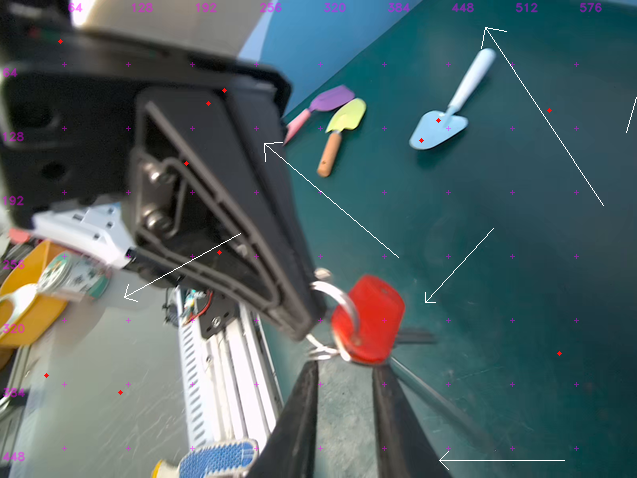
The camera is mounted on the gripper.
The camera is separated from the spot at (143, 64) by 7.8 centimeters.
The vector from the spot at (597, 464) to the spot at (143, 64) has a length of 37.3 centimeters.
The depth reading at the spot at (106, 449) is 46.3 centimeters.
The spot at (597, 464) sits 20.9 centimeters from the camera.
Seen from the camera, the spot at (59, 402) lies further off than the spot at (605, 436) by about 35.5 centimeters.
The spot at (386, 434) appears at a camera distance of 7.4 centimeters.
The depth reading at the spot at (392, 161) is 43.1 centimeters.
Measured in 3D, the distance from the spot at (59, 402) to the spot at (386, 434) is 73.0 centimeters.
